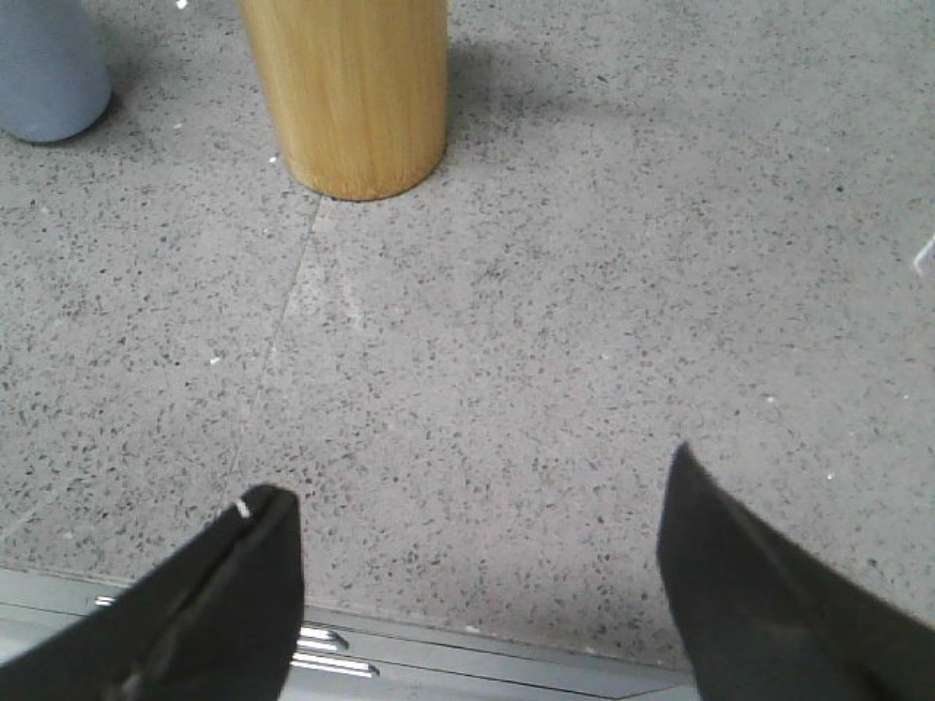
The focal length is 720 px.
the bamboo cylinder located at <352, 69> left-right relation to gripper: left
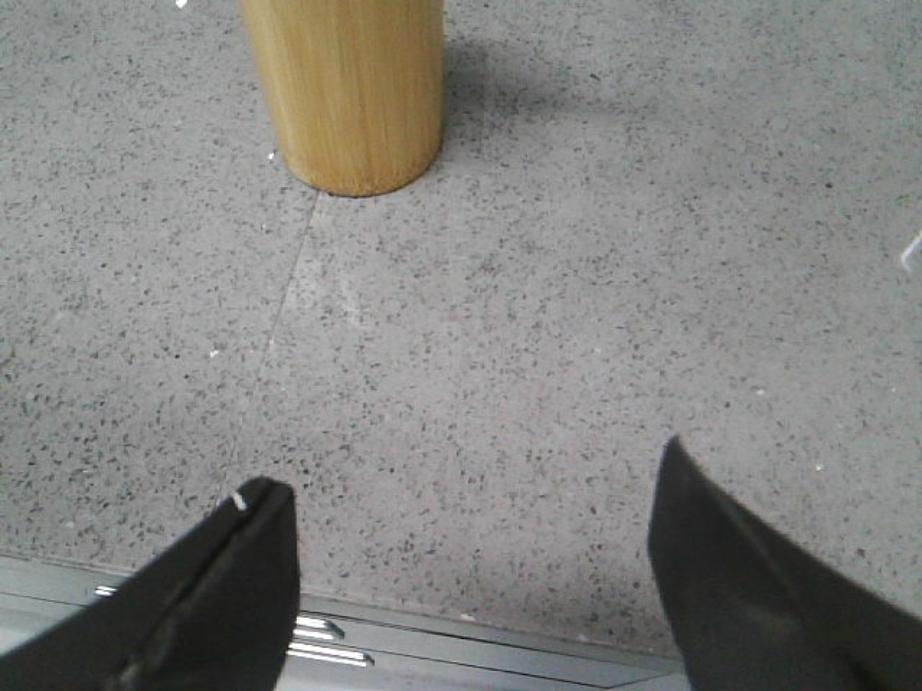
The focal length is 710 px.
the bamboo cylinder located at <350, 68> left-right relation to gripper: left
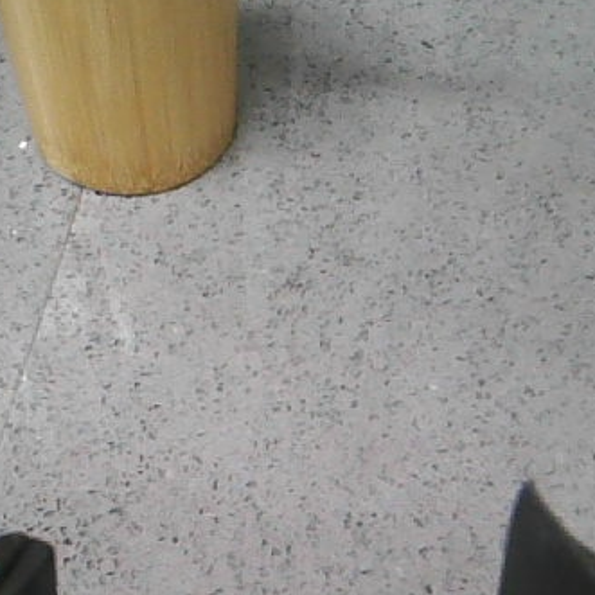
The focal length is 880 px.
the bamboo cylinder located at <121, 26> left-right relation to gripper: left
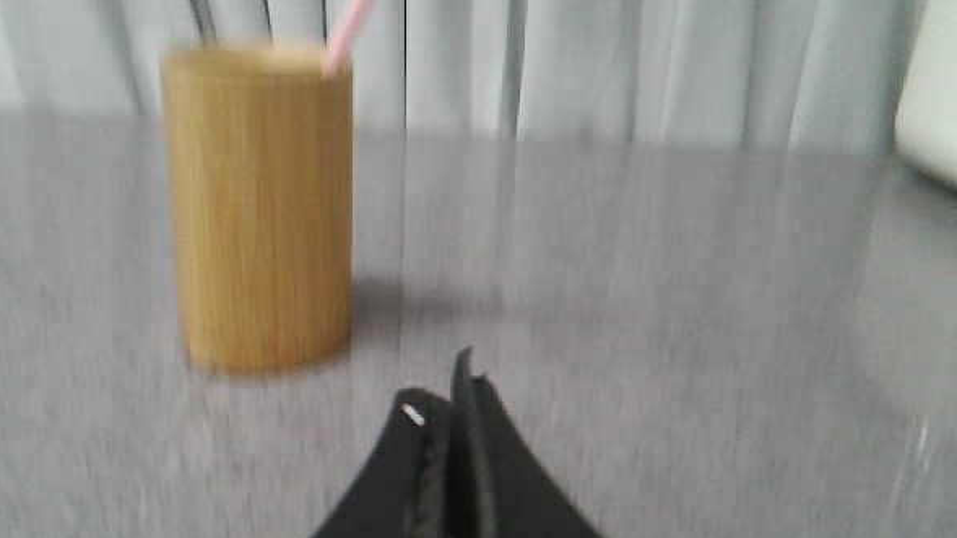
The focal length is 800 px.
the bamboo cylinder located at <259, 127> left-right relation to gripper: left
